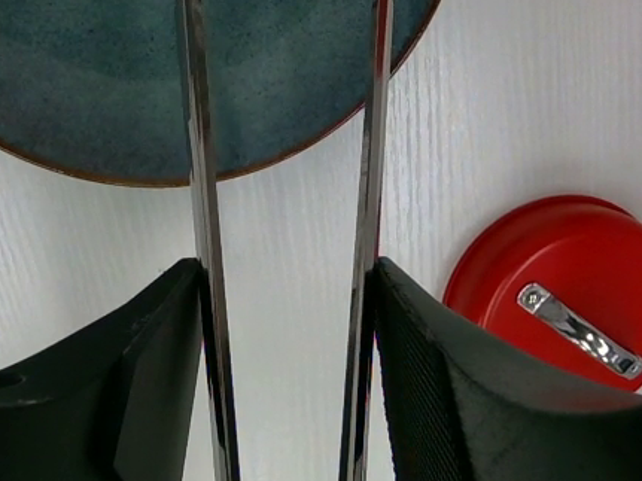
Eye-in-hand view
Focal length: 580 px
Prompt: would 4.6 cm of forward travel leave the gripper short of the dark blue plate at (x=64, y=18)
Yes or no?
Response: Yes.

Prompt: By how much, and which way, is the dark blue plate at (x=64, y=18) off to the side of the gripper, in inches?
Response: 3.1 in left.

